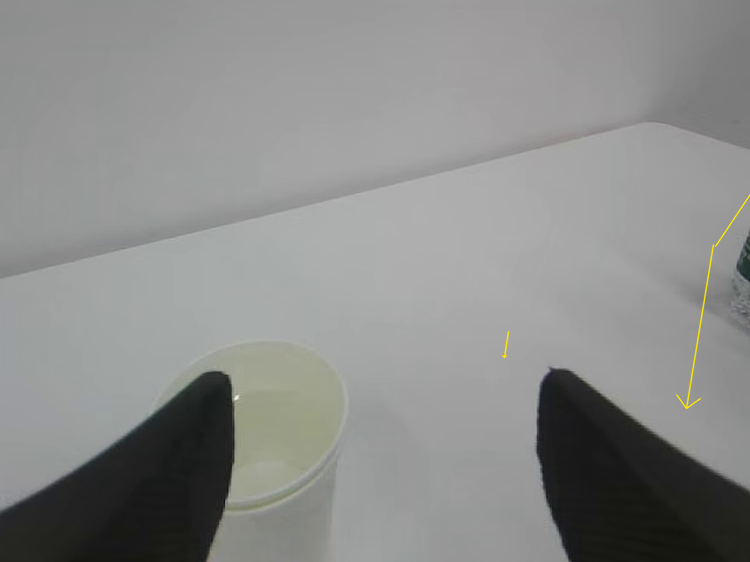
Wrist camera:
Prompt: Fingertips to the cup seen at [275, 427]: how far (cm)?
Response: Around 14.1 centimeters to the cup seen at [275, 427].

